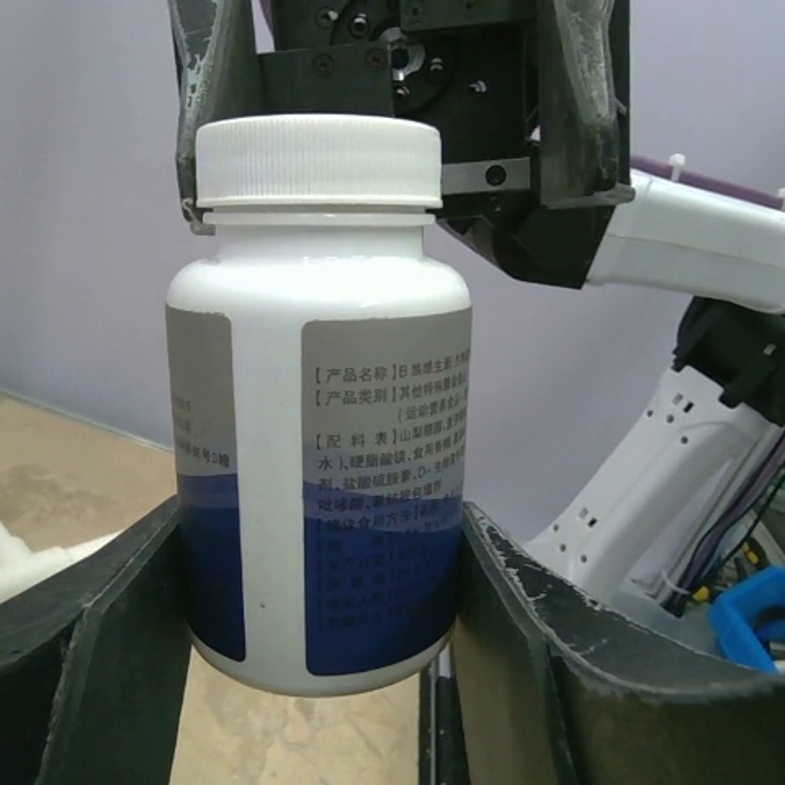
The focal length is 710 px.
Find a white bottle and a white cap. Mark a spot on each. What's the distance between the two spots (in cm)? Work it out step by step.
White bottle: at (319, 318), depth ≈ 9.6 cm
White cap: at (282, 159), depth ≈ 9.7 cm
Offset across the image ≈ 2.3 cm
Depth offset = 9.7 − 9.6 = 0.1 cm
Straight-line distance = √(offset across the image² + depth offset²) = √(2.3² + 0.1²) = 2.3 cm
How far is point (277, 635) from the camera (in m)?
0.107
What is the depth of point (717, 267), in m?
0.382
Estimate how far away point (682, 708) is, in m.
0.044
